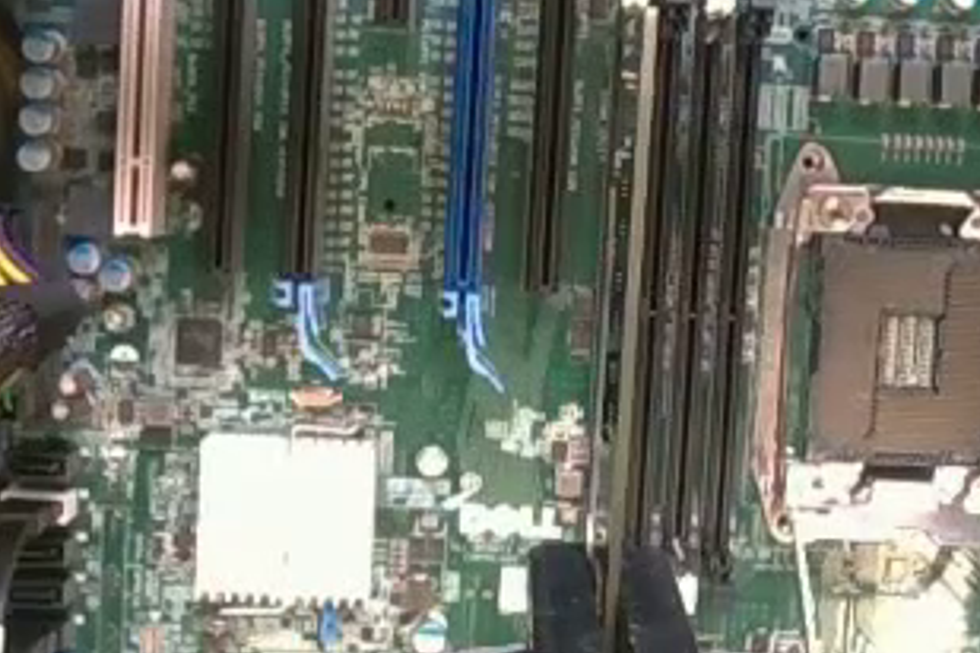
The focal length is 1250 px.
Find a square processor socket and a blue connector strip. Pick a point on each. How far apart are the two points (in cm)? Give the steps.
Square processor socket: pixel (914, 309), depth: about 32.0 cm
Blue connector strip: pixel (464, 309), depth: about 30.8 cm
Gap across the image: about 11.5 cm
Depth gap = 32.0 - 30.8 = 1.2 cm
Distance = sqrt(gap across the image^2 + depth gap^2) = sqrt(11.5^2 + 1.2^2) = 11.6 cm
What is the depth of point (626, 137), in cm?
31.8
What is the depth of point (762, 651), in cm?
32.3
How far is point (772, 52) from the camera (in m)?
0.317
